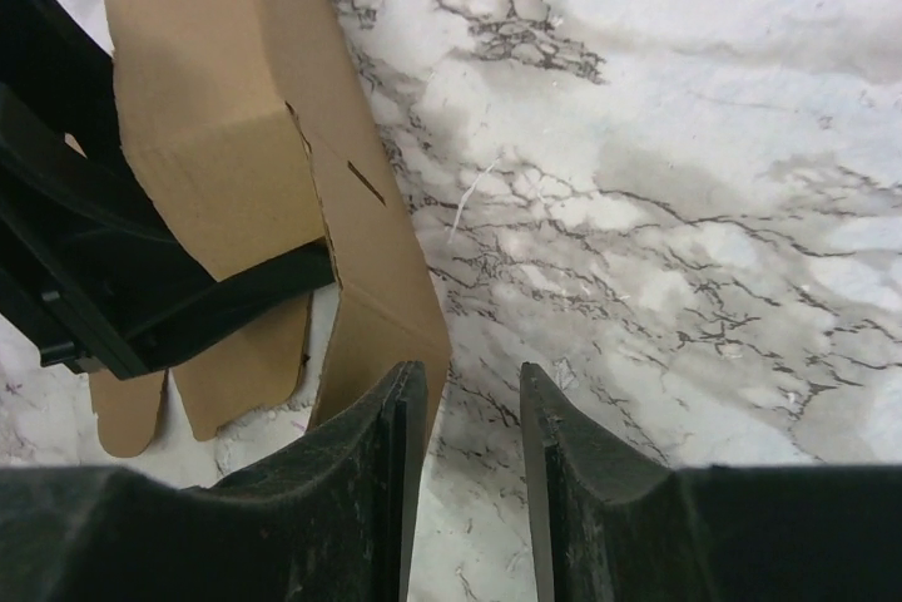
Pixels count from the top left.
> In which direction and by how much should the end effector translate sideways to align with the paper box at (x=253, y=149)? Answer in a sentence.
My estimate is 5.8cm to the left.
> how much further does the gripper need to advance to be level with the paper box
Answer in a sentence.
It's 4.3cm.
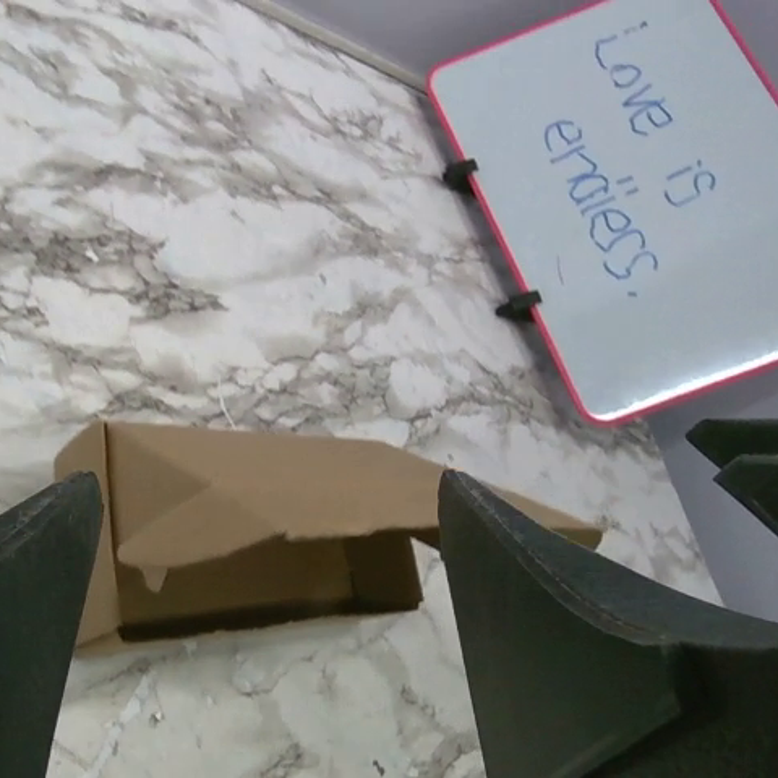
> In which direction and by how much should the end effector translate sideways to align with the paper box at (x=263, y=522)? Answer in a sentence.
My estimate is 0.4cm to the left.
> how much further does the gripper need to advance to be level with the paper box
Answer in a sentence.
It's 2.9cm.
